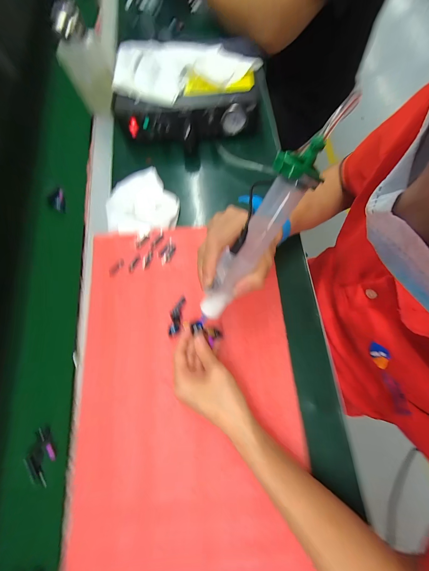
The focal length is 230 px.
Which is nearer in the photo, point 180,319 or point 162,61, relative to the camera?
point 180,319

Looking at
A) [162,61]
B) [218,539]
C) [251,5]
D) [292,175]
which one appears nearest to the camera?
[292,175]

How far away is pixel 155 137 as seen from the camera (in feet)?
1.28

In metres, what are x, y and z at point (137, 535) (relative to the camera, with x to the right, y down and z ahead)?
(-0.082, 0.265, 0.240)

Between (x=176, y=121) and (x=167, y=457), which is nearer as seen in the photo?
(x=167, y=457)

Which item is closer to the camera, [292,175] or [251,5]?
[292,175]

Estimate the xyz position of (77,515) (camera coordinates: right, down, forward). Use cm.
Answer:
(-15.3, 25.7, 25.3)

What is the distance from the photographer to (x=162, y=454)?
271 mm

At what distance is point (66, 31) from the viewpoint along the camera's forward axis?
0.32 metres

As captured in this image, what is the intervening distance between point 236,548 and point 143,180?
483 mm

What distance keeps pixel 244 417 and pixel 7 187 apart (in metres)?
0.81

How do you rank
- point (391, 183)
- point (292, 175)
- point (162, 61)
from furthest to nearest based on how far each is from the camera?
point (162, 61) → point (292, 175) → point (391, 183)

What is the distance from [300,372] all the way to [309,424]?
0.06 meters

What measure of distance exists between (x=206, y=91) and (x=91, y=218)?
273 millimetres

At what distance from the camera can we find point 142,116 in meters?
0.36

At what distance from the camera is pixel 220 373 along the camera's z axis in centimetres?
23.4

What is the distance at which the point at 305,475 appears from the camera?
0.24m

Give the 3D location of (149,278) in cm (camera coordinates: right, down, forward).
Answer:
(-9.4, -1.0, 32.8)

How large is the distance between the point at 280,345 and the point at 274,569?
22.4cm

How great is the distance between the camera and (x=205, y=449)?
0.884ft

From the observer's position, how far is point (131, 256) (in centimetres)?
33.5

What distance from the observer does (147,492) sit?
25.7 cm

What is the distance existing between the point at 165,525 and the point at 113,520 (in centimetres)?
5.7
